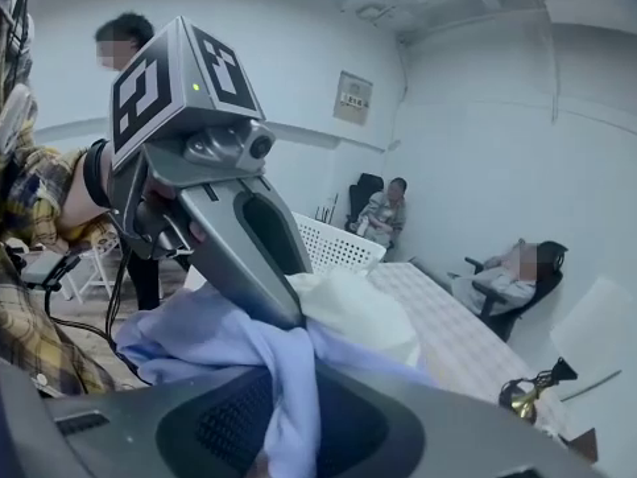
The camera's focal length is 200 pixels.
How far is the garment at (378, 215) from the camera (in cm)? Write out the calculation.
True span: about 42.2 cm
Edges: (364, 208), (403, 228)
Span in pixels = sqrt((403 - 364)^2 + (228 - 208)^2) = 44 px
Depth = focal length * true span / span in pixels = 200 * 42.2 / 44 = 191.8 cm
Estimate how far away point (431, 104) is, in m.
1.405
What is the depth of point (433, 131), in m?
1.466
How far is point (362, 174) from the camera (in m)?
2.042
